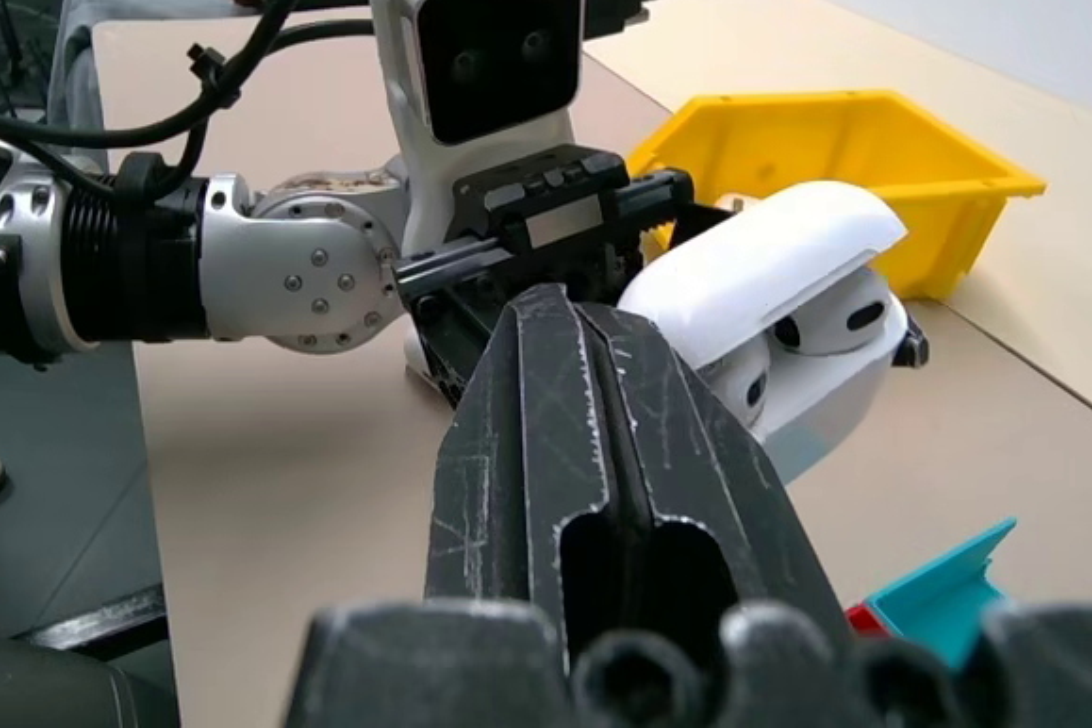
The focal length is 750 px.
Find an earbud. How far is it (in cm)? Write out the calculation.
Position in the image: (838, 321)
Edges: (792, 352), (887, 288)
Size in pixels = √((887 − 792)² + (352 − 288)²) = 115 px
True size ≈ 1.9 cm
Distance = focal length × true size ÷ size in pixels = 750 × 1.9 ÷ 115 = 12.4 cm
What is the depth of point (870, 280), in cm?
12.4
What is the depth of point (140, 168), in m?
0.23
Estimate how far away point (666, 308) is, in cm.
10.5
